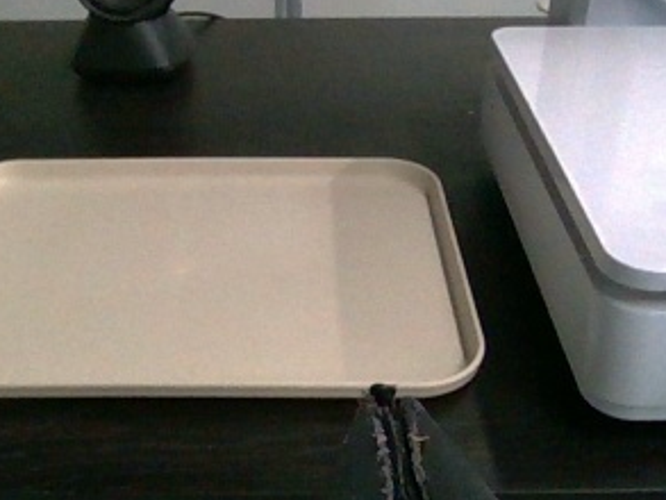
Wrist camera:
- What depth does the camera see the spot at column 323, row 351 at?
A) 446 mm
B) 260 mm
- A
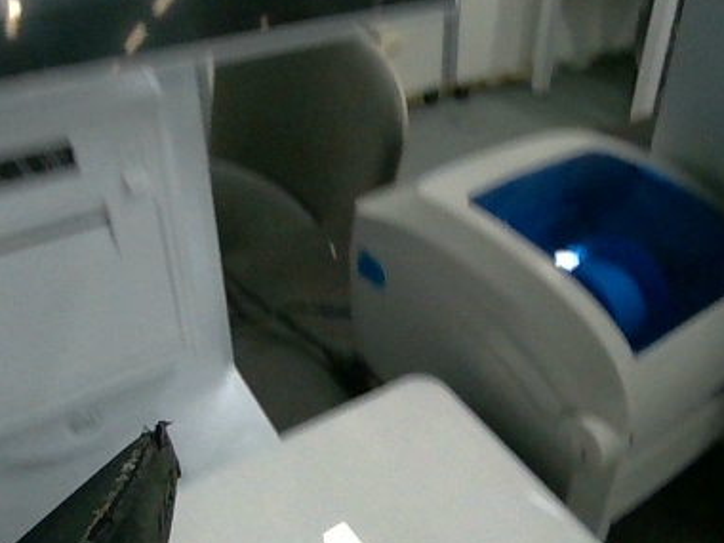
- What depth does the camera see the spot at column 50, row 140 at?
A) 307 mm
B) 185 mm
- A
